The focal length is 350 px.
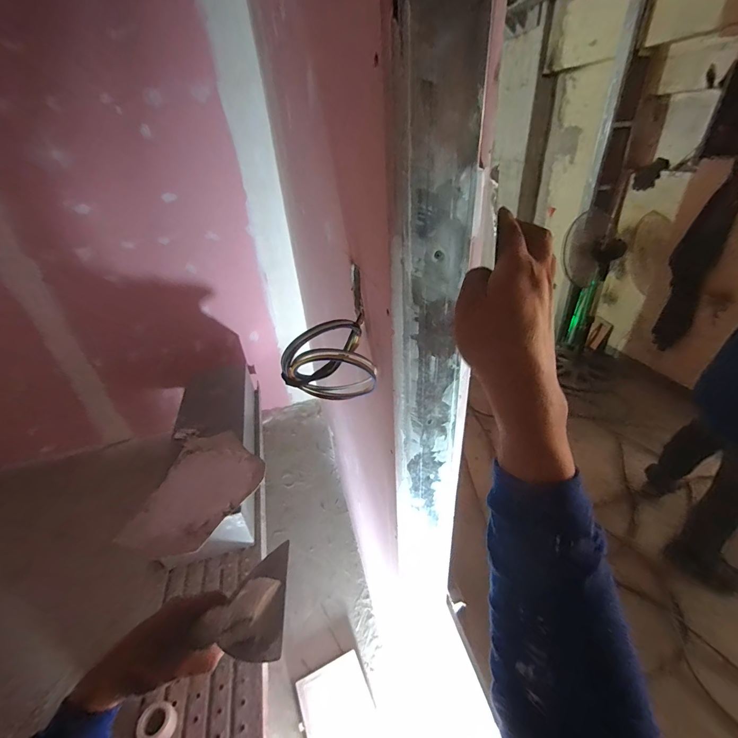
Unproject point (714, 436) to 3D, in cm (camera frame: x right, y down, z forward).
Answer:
(140.9, 27.5, 142.6)

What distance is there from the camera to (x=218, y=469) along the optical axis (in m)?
1.351

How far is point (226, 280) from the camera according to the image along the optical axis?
214.3 cm

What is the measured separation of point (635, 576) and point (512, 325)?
1.881m

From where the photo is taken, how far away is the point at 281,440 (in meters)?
2.286

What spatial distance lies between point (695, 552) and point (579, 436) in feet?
3.418

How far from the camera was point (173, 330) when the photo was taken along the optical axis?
7.165 ft

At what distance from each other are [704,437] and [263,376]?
7.686 ft

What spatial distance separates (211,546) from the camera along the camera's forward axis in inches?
45.39

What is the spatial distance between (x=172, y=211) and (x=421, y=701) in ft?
7.958

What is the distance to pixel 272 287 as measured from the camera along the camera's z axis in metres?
2.193

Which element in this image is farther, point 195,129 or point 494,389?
point 195,129

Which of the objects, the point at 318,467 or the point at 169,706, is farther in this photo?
the point at 318,467

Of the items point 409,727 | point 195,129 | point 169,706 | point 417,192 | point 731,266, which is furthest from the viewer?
point 731,266

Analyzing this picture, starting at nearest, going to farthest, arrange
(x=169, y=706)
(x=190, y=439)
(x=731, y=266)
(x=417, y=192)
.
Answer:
(x=417, y=192) → (x=169, y=706) → (x=190, y=439) → (x=731, y=266)

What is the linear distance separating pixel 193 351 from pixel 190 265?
0.539 meters

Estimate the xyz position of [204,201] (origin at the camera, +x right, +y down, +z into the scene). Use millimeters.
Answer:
(-915, -930, 1947)

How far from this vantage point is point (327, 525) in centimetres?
176.5

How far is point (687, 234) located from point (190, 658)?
2.927 metres

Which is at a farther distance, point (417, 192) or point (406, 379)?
point (406, 379)

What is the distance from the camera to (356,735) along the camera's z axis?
1098mm

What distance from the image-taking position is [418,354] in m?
0.394

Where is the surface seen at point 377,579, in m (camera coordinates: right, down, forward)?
(0.038, 0.903, 1.504)
